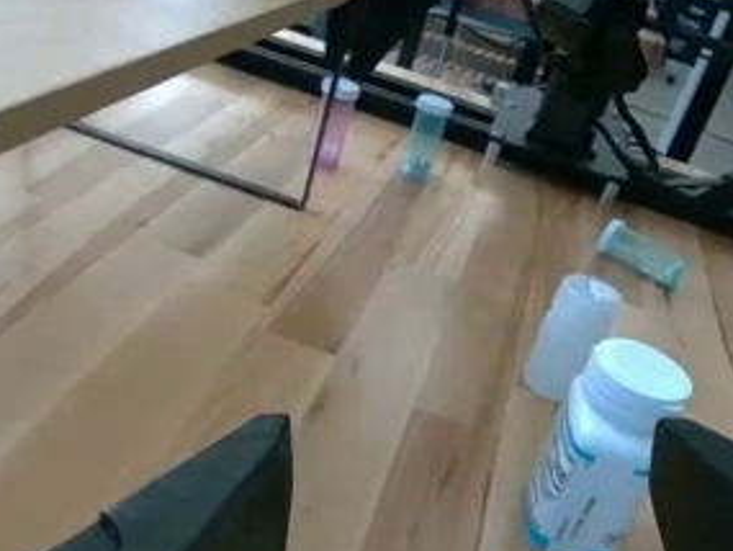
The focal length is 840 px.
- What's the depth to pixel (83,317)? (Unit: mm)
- about 391 millimetres
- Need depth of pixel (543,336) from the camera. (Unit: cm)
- about 42.9 centimetres
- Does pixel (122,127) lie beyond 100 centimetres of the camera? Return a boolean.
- false
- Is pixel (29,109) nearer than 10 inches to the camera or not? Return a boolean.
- true
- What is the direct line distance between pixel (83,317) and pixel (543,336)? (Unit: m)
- about 0.226 metres
